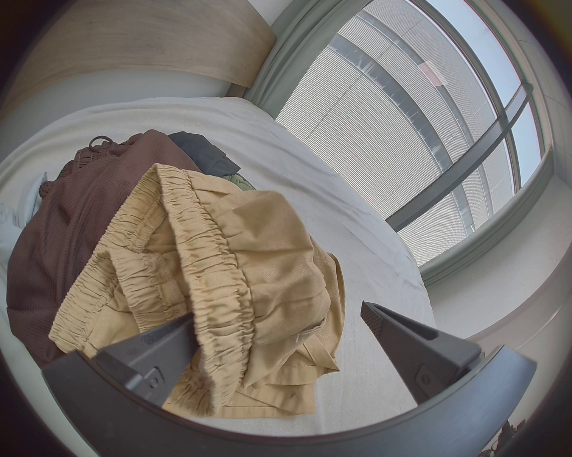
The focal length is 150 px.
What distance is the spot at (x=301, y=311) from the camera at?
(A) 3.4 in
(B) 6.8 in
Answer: (A)
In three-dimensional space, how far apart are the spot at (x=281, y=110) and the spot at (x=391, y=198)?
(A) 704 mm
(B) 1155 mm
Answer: (B)
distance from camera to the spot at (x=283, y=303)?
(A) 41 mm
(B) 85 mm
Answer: (B)
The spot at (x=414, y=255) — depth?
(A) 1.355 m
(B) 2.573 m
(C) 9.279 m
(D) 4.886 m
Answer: (A)
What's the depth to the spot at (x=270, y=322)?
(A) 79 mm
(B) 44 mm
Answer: (A)
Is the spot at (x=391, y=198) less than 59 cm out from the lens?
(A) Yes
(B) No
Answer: (B)
